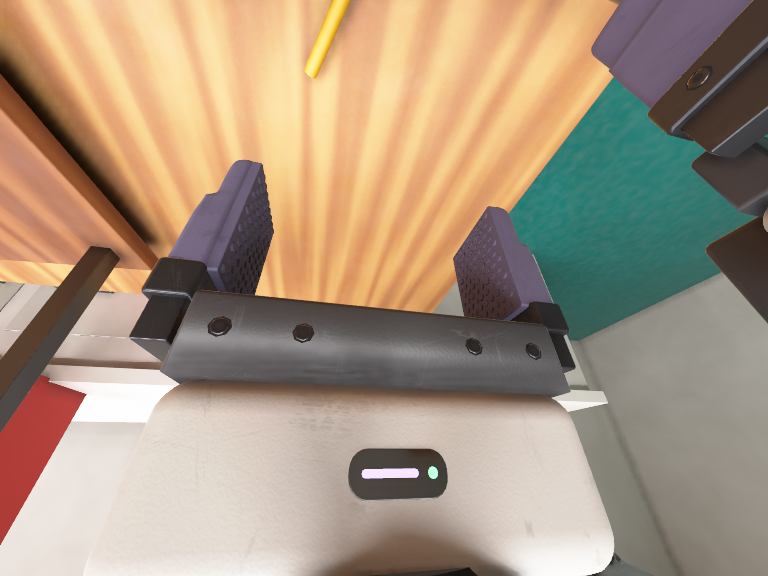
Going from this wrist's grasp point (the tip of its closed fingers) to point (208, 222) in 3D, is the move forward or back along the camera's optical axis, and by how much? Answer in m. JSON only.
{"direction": "back", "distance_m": 0.046}

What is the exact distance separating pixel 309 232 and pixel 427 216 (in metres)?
0.19

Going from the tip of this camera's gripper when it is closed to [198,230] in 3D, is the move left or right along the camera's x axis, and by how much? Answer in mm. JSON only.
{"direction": "left", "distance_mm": 50}

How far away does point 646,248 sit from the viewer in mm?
1639

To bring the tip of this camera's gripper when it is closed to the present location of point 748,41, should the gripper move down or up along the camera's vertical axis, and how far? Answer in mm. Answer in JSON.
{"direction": "up", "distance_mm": 21}

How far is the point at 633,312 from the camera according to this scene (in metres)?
2.33

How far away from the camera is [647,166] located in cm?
118.7

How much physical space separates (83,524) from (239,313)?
2.43 m

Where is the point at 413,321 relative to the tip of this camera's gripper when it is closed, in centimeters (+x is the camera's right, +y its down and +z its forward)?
(1.2, 4.1, -5.7)

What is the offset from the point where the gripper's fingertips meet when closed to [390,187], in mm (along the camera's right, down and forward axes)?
(13, -102, 233)

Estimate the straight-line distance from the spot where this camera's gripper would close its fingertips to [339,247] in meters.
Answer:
0.34

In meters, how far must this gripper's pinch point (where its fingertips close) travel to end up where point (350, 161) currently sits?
0.24

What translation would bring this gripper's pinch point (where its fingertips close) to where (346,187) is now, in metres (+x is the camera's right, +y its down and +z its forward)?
(-0.046, -0.102, 0.232)

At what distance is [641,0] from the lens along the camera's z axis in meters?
0.09

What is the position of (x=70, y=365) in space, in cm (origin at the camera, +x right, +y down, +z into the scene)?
(-97.2, 24.0, 83.5)

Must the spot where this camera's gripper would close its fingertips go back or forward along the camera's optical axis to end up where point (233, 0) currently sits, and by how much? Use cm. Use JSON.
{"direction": "forward", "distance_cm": 8.8}

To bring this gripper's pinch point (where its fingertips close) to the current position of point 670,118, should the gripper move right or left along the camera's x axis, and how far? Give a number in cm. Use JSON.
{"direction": "right", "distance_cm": 7.9}

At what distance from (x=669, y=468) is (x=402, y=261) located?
2936mm

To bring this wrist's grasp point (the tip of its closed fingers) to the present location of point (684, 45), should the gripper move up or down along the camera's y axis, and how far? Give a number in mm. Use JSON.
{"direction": "up", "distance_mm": 31}

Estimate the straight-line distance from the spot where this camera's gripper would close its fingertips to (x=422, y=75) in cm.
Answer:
21.9
